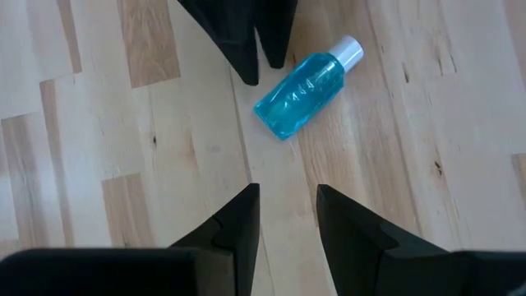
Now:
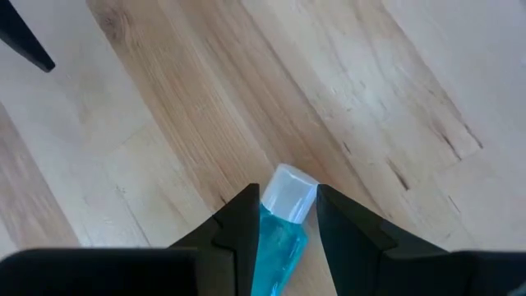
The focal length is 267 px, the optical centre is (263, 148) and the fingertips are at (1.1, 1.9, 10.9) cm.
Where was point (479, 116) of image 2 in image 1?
[460, 53]
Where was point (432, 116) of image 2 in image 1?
[436, 45]
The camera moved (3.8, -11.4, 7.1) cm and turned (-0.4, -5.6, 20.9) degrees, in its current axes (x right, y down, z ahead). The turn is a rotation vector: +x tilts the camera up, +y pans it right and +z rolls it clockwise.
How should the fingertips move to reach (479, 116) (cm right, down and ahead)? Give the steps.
Same point in image 1: (460, 53)
Lens distortion: small
With the camera's turn undone = (460, 53) rotated by (0.4, 5.6, -20.9) degrees = (451, -30)
Parallax in y = -30 − 116 = -146 px
Pixels from centre = -30 − 148 = -178 px
Depth = (focal length × move down − pixels from centre × move ahead) / parallax = (267 × (-11.4) − (-178) × 7.1) / (-146) = (-3043.8 − (-1263.8)) / (-146) = -1780 / (-146) = 12.2 cm
Right of the camera = (x − centre x) × depth / focal length = (479 − 263) × 12.2 / 267 = 9.9 cm
Down from the camera = (y − centre y) × depth / focal length = (116 − 148) × 12.2 / 267 = -1.5 cm
From the fingertips = (right, down, depth) − fingertips = (9.9, -1.5, 12.2) − (1.1, 1.9, 10.9) = (8.8, -3.4, 1.3) cm
Is that point where the fingertips would close? no
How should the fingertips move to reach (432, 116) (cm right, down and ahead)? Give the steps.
Same point in image 1: (436, 45)
Lens distortion: small
With the camera's turn undone = (436, 45) rotated by (0.4, 5.6, -20.9) degrees = (422, -27)
Parallax in y = -27 − 116 = -143 px
Pixels from centre = -27 − 148 = -175 px
Depth = (focal length × move down − pixels from centre × move ahead) / parallax = (267 × (-11.4) − (-175) × 7.1) / (-143) = (-3043.8 − (-1242.5)) / (-143) = -1801.3 / (-143) = 12.6 cm
Right of the camera = (x − centre x) × depth / focal length = (432 − 263) × 12.6 / 267 = 8.0 cm
Down from the camera = (y − centre y) × depth / focal length = (116 − 148) × 12.6 / 267 = -1.5 cm
From the fingertips = (right, down, depth) − fingertips = (8.0, -1.5, 12.6) − (1.1, 1.9, 10.9) = (6.9, -3.4, 1.7) cm
Is that point where the fingertips would close? no
